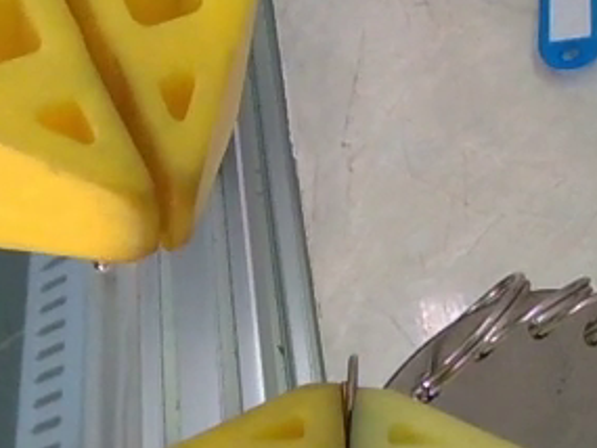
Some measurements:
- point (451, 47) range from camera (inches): 12.1
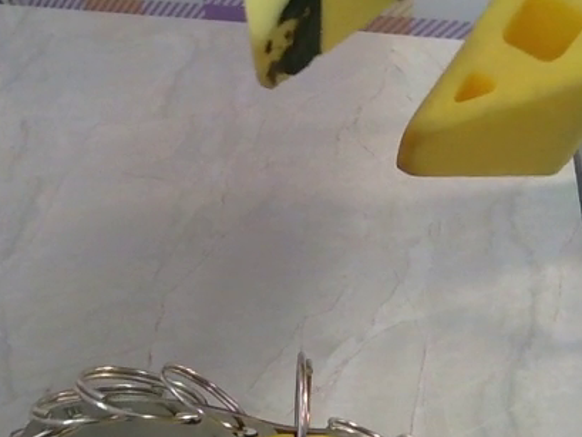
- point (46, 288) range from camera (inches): 13.5
